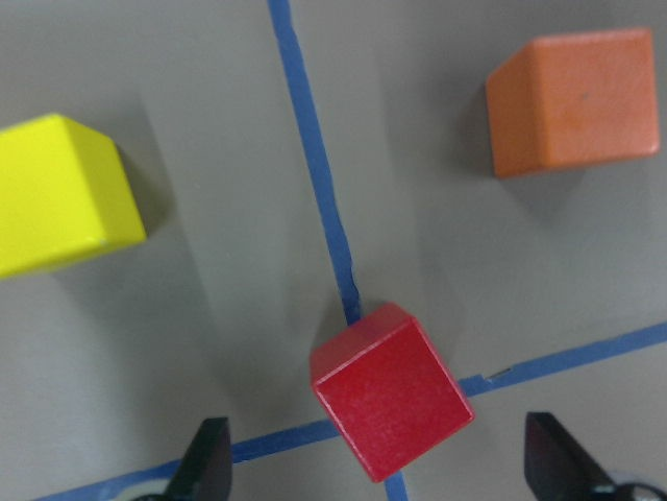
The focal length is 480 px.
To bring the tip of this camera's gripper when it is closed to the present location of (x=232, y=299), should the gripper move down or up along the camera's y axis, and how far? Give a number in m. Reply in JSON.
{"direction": "up", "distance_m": 0.033}

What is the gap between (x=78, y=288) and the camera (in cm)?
24.3

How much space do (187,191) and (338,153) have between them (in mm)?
79

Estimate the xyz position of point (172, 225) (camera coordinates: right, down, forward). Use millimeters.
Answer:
(-84, -12, 244)

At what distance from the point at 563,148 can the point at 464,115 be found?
6.1cm

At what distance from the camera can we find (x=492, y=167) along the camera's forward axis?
0.26 metres

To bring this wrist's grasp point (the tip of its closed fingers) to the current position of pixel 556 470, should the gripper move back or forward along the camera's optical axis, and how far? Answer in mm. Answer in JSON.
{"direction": "back", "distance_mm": 36}

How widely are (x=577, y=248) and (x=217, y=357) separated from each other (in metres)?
0.20

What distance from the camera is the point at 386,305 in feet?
0.84

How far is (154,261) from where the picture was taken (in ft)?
0.80

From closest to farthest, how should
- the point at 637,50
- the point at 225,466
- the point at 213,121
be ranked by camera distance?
1. the point at 225,466
2. the point at 637,50
3. the point at 213,121

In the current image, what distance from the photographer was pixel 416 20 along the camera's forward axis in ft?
0.82

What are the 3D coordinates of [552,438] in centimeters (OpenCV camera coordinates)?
(5.7, 5.0, 12.7)

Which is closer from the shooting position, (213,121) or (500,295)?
(213,121)

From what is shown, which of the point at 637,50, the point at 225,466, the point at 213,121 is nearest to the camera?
the point at 225,466

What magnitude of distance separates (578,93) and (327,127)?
0.12 m

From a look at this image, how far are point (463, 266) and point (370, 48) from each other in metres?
0.12

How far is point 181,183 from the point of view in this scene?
24.3 centimetres

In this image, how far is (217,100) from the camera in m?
0.24

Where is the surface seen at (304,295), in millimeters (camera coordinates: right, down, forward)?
(-17, 24, 253)

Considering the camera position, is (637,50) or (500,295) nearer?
(637,50)

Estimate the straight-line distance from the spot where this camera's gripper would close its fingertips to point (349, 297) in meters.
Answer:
0.10

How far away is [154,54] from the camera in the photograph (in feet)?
0.79

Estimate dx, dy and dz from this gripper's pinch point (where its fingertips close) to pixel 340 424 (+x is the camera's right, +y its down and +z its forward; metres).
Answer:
(-0.011, 0.016, 0.047)

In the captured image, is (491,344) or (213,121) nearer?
(213,121)

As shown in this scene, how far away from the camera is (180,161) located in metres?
0.24

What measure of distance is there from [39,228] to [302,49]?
0.483 ft
